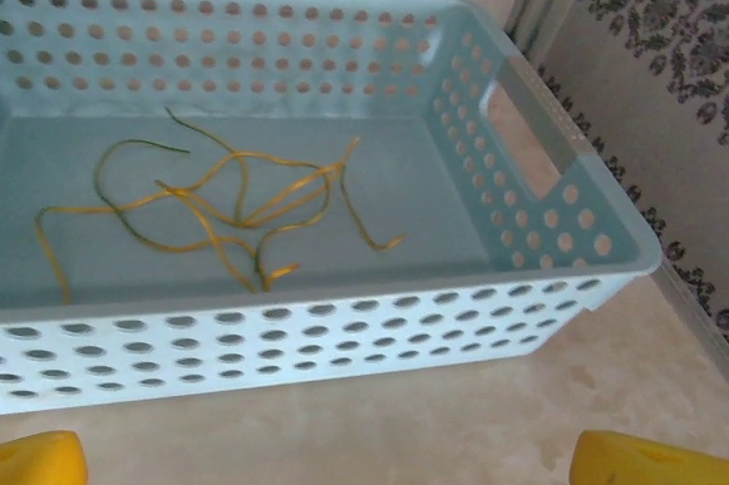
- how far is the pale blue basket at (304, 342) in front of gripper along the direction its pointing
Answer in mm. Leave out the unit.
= 80
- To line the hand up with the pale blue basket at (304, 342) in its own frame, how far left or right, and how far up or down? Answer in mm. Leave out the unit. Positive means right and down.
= (-9, 28)
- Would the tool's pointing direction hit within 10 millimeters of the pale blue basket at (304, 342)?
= no
